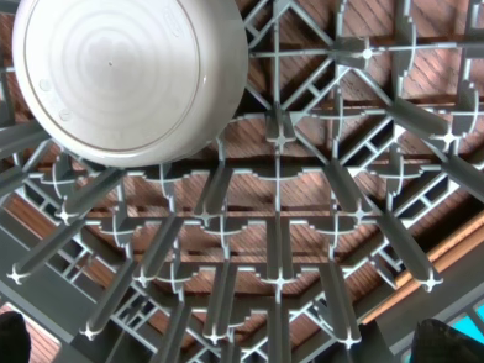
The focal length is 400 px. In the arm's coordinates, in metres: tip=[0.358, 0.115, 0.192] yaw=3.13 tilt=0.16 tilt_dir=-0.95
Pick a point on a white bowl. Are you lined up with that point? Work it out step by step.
White bowl: at (131, 46)
Where the gripper would land: (247, 154)
Offset right in the image ≈ -0.049 m
Offset up in the image ≈ 0.067 m
Image right, in the arm's axes = (cos(yaw), sin(yaw)) = (cos(3.13), sin(3.13)) = (-1.000, 0.012)
Image up, in the arm's axes = (-sin(yaw), cos(yaw)) = (-0.012, -1.000)
Move = offset right × image right + offset up × image up = -0.049 × (-1.000, 0.012) + 0.067 × (-0.012, -1.000) = (0.048, -0.068) m
New position = tip + move = (0.358, 0.115) + (0.048, -0.068) = (0.406, 0.047) m
Distance to move = √(0.048² + (-0.068)²) = 0.083 m
Lined up (within 0.02 m)? 0.083 ≥ 0.02, so no
